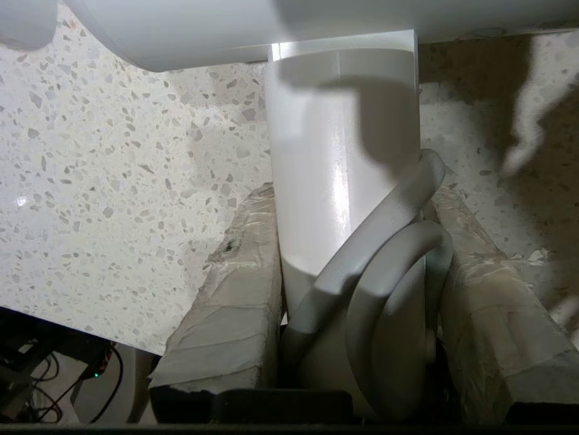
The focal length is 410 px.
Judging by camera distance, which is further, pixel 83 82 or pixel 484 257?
pixel 83 82

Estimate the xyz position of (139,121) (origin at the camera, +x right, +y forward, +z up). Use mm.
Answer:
(-57, 161, 37)

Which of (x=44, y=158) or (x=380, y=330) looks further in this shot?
(x=44, y=158)

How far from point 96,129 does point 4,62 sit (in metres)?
0.039

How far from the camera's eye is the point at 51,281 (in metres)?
0.192

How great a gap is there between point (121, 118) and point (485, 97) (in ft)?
0.445

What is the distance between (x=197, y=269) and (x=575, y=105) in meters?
0.161

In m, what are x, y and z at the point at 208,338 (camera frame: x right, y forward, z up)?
(-0.015, 0.077, -0.023)

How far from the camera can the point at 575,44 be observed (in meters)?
0.128

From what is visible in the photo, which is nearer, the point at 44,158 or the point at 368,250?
the point at 368,250

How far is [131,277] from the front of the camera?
0.187 m

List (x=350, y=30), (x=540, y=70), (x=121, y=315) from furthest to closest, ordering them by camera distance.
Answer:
(x=121, y=315) > (x=540, y=70) > (x=350, y=30)

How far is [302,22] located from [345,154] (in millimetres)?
27

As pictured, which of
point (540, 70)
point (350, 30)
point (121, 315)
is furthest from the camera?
point (121, 315)

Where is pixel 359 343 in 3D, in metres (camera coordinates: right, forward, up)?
(0.015, 0.083, -0.026)

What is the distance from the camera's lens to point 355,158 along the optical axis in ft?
0.276

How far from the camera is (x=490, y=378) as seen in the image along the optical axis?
0.070m

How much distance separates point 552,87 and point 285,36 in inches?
4.19

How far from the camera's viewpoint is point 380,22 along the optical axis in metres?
0.079

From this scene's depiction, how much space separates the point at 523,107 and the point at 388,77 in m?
0.085

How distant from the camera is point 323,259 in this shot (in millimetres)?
89

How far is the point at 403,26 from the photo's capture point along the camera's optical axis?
81 millimetres

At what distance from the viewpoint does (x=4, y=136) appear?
17.0cm
